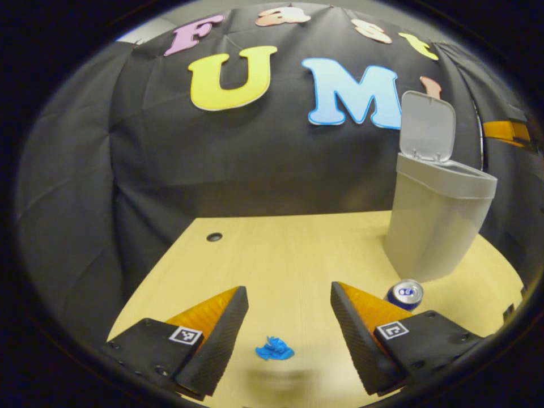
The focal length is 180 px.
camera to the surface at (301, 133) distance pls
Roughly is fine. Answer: Approx. 51 centimetres.
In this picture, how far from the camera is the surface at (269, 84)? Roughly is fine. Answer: Approx. 45 centimetres.
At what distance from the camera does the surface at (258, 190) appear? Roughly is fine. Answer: Approx. 61 centimetres.
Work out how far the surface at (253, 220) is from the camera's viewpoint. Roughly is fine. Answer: Approx. 65 centimetres.
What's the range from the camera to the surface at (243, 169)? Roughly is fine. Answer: Approx. 58 centimetres.
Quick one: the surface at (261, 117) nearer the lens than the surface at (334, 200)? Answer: Yes.
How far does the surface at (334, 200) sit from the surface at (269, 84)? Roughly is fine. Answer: Approx. 49 centimetres.
